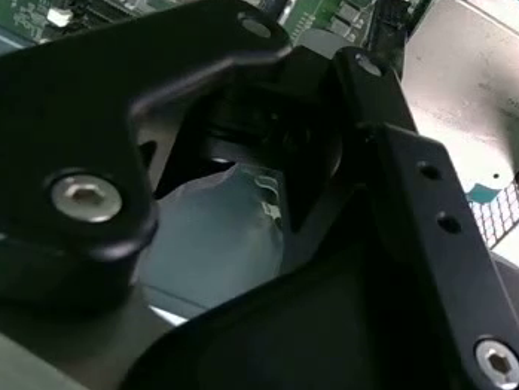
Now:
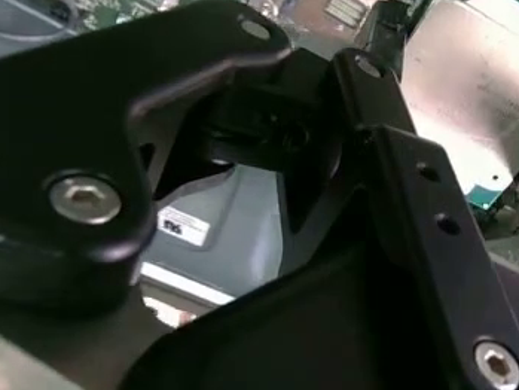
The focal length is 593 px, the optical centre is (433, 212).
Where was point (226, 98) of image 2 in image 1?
on the gripper
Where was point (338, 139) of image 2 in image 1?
on the gripper
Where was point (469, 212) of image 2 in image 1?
on the gripper
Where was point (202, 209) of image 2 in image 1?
hidden
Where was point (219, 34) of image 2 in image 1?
on the gripper
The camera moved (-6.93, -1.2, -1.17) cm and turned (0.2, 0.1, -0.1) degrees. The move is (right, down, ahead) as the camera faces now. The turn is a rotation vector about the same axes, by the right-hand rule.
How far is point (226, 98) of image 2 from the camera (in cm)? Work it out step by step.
In image 1: it moves with the camera, so can't triangulate
Estimated depth ≈ 10.4 cm
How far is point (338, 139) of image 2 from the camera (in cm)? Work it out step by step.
In image 1: it moves with the camera, so can't triangulate
Estimated depth ≈ 10.7 cm
